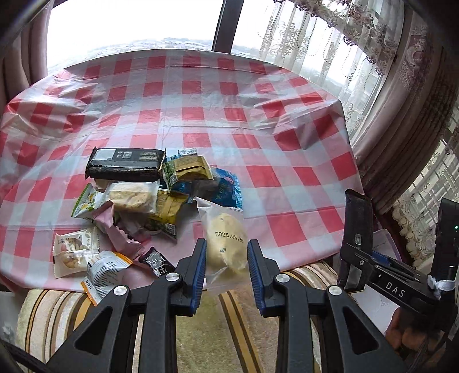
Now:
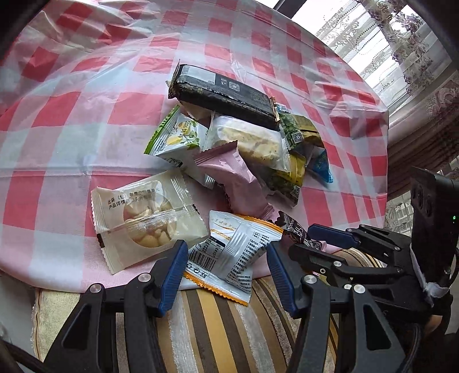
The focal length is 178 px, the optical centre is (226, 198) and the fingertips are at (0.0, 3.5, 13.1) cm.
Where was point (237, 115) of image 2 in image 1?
[125, 178]
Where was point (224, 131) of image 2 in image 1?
[110, 194]
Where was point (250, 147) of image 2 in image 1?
[124, 201]
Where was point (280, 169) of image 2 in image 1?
[149, 212]
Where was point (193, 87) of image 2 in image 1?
[96, 167]
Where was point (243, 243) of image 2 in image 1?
[99, 266]
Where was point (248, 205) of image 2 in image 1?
[117, 245]
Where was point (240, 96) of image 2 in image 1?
[129, 162]
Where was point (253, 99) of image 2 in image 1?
[140, 160]
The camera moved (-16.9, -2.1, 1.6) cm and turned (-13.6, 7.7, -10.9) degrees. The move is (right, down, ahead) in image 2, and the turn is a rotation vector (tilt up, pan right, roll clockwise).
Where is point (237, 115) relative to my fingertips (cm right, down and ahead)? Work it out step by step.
Match in image 1: (125, 178)
Lens distortion: too large to triangulate
Depth ≈ 16.8 cm
Right of the camera ≈ 1.1 cm
Down from the camera ≈ -8.5 cm
From the fingertips = (right, down, depth) − fingertips = (1.1, -8.5, 16.8) − (0.0, 3.5, 13.1) = (1.1, -12.0, 3.7) cm
If I closed now, would that point be between the fingertips? no
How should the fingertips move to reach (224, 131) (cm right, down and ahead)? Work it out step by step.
Match in image 1: (110, 194)
Lens distortion: too large to triangulate
Depth ≈ 15.0 cm
Right of the camera ≈ -0.2 cm
Down from the camera ≈ -6.0 cm
From the fingertips = (right, down, depth) − fingertips = (-0.2, -6.0, 15.0) − (0.0, 3.5, 13.1) = (-0.2, -9.5, 1.9) cm
If I closed now, would that point be between the fingertips? no
